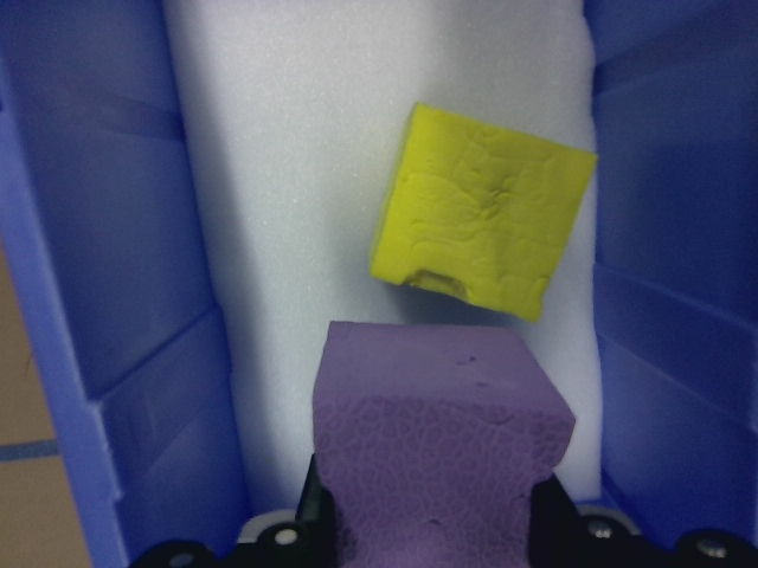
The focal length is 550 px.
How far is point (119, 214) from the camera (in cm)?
17.2
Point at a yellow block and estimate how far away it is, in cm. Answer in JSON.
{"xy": [486, 198], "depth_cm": 18.5}
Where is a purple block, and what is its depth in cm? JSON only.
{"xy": [441, 420], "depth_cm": 13.0}
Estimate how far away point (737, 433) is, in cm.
16.3
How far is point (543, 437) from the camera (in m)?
0.129
